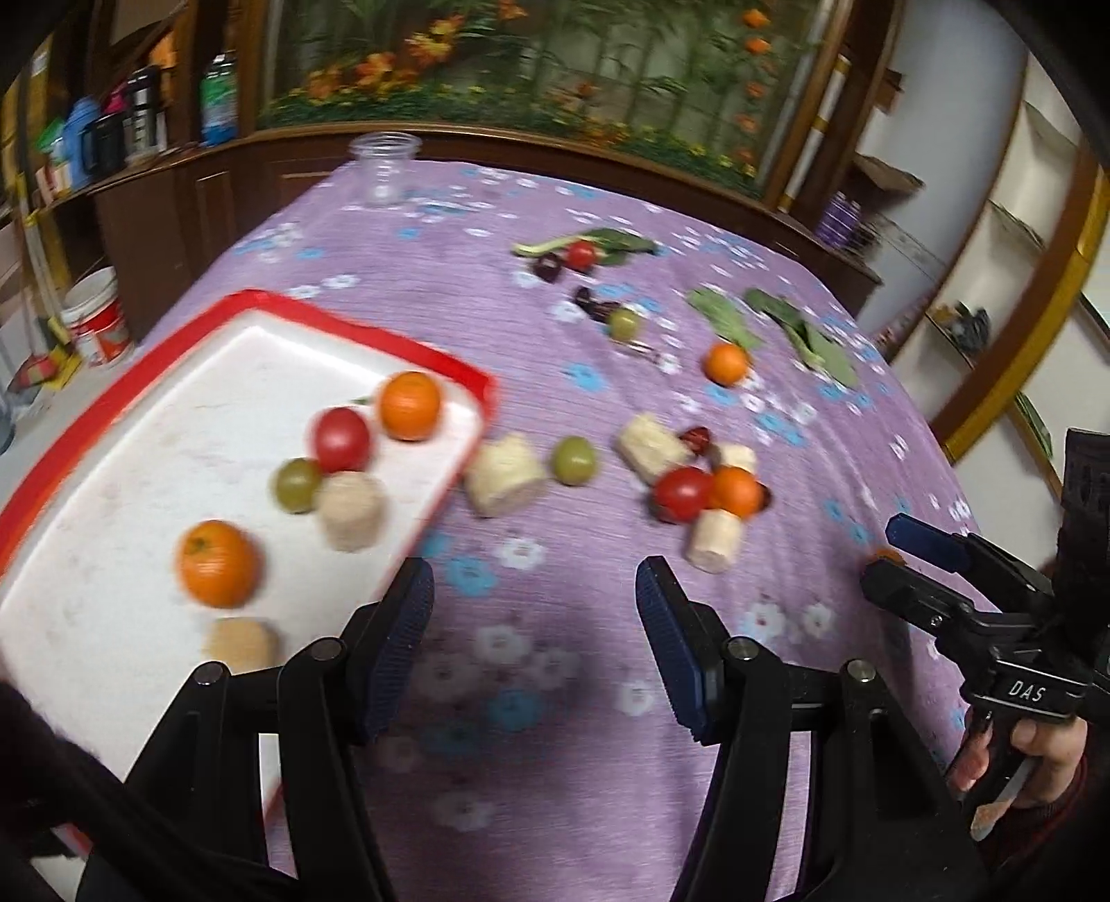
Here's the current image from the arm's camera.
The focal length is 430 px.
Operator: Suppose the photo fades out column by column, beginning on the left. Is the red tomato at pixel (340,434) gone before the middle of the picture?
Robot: yes
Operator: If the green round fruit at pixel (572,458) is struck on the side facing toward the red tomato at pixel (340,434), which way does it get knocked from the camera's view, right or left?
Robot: right
